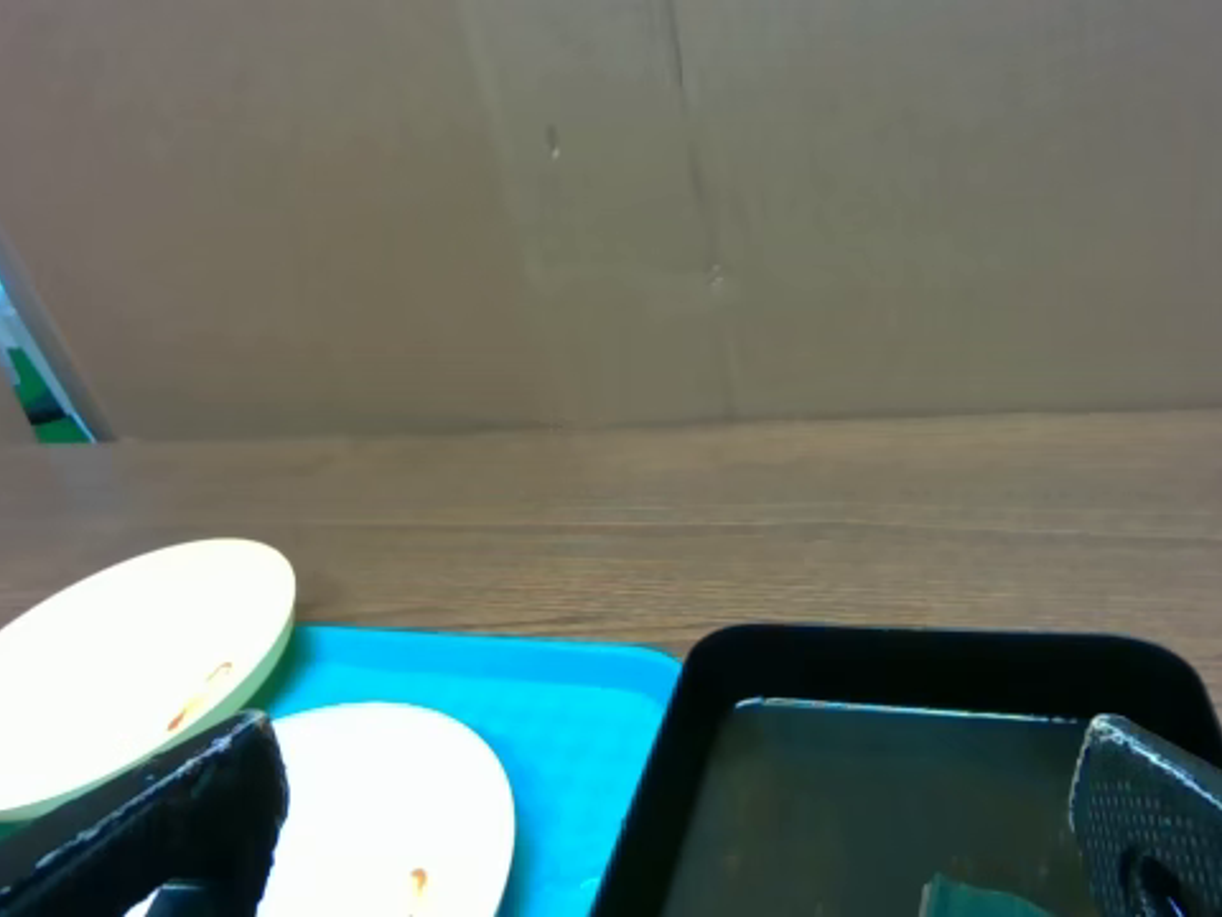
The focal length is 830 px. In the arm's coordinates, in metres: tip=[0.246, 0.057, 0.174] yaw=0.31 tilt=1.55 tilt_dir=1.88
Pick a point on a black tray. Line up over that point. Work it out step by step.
Black tray: pixel (938, 668)
Spot straight below the gripper: below the picture
Gap right in the picture ≈ 0.082 m
Gap up in the picture ≈ 0.192 m
Picture right, in the arm's axes = (cos(yaw), sin(yaw)) = (cos(0.31), sin(0.31)) = (0.952, 0.305)
Picture up, in the arm's axes = (-sin(yaw), cos(yaw)) = (-0.305, 0.952)
Move = gap right × picture right + gap up × picture up = 0.082 × (0.952, 0.305) + 0.192 × (-0.305, 0.952) = (0.020, 0.208) m
Target = tip + move = (0.246, 0.057) + (0.020, 0.208) = (0.266, 0.265) m
Distance to move = √(0.020² + 0.208²) = 0.209 m
Lined up before moving (within 0.02 m)? 0.209 ≥ 0.02, so no
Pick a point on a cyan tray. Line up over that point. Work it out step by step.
Cyan tray: pixel (556, 686)
Spot straight below the gripper: below the picture
Gap right in the picture ≈ -0.087 m
Gap up in the picture ≈ 0.236 m
Picture right, in the arm's axes = (cos(yaw), sin(yaw)) = (cos(0.31), sin(0.31)) = (0.952, 0.305)
Picture up, in the arm's axes = (-sin(yaw), cos(yaw)) = (-0.305, 0.952)
Move = gap right × picture right + gap up × picture up = -0.087 × (0.952, 0.305) + 0.236 × (-0.305, 0.952) = (-0.155, 0.198) m
Target = tip + move = (0.246, 0.057) + (-0.155, 0.198) = (0.091, 0.255) m
Distance to move = √((-0.155)² + 0.198²) = 0.251 m
Lined up before moving (within 0.02 m)? 0.251 ≥ 0.02, so no
